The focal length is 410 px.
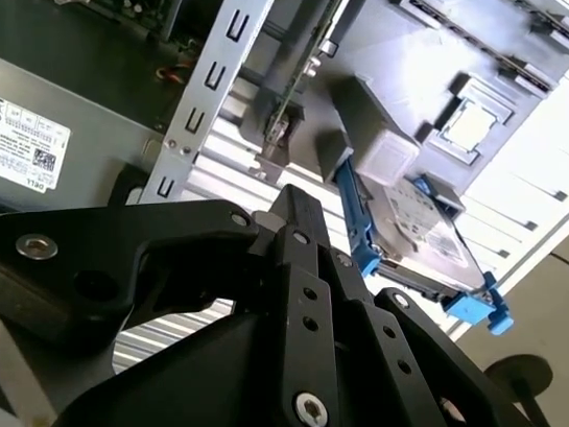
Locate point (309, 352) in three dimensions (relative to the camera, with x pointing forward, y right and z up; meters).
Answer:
(0.073, 0.004, -0.025)

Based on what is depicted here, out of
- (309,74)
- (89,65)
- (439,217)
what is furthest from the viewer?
(439,217)

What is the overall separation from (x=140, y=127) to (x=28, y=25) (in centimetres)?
9.7

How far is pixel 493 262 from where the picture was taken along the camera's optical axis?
0.448m

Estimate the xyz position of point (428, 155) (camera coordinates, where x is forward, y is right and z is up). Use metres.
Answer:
(0.371, 0.129, 0.052)

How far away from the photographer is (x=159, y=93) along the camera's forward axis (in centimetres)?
24.0

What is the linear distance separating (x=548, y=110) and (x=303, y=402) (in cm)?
39.4

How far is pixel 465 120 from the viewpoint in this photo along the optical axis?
0.345 metres

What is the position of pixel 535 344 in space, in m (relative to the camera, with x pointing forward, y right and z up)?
(1.759, 1.080, -0.563)

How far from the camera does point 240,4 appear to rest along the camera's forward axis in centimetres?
16.0

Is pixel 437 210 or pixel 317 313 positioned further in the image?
pixel 437 210

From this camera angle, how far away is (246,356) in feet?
0.249

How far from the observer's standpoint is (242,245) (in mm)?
111

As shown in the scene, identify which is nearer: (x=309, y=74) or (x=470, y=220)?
(x=309, y=74)

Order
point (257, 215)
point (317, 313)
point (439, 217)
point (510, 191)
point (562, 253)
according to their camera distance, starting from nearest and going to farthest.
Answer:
1. point (317, 313)
2. point (257, 215)
3. point (439, 217)
4. point (510, 191)
5. point (562, 253)

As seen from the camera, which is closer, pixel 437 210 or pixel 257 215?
pixel 257 215

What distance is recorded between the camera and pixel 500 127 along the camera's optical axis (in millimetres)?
357

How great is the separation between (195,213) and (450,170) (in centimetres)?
32.7

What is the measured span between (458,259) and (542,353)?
1904 millimetres

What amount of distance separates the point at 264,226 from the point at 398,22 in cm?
25.6

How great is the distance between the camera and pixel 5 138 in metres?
0.201

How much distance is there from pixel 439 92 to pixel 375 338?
306 mm

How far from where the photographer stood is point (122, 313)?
68 millimetres
